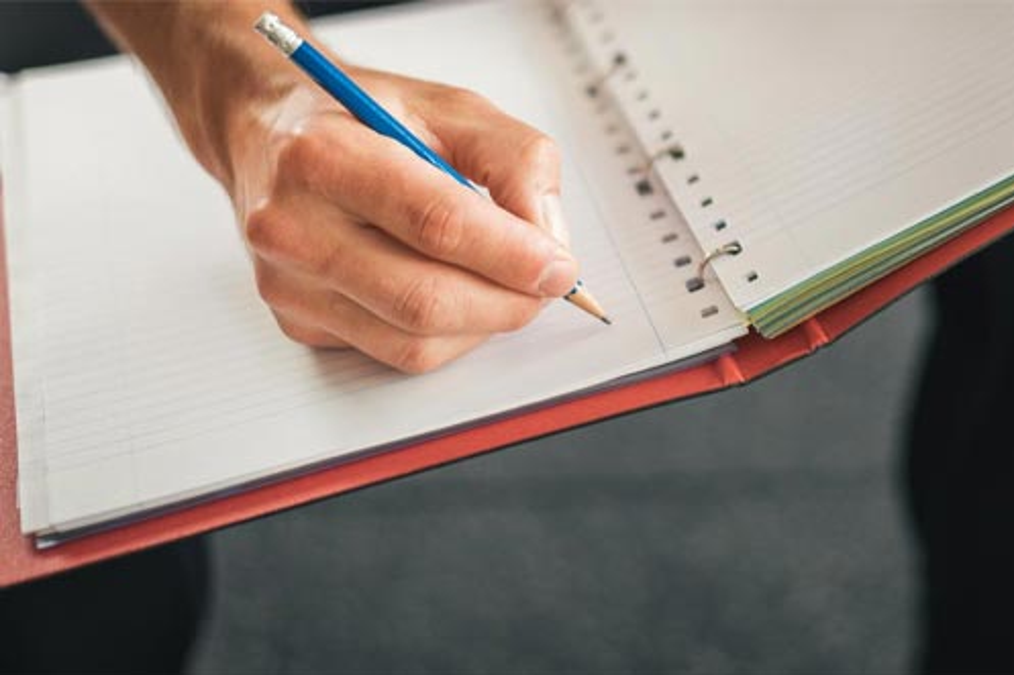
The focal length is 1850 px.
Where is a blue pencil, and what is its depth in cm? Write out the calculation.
Location: (378, 115)
Edge pixels: (260, 17), (606, 319)
Apparent size = √((606 - 260)² + (319 - 17)²) = 459 px
Actual size ≈ 13.8 cm
Depth = focal length · actual size / apparent size = 1850 · 13.8 / 459 = 55.6 cm
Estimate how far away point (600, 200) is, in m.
0.626
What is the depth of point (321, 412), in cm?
57.1
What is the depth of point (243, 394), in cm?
58.3
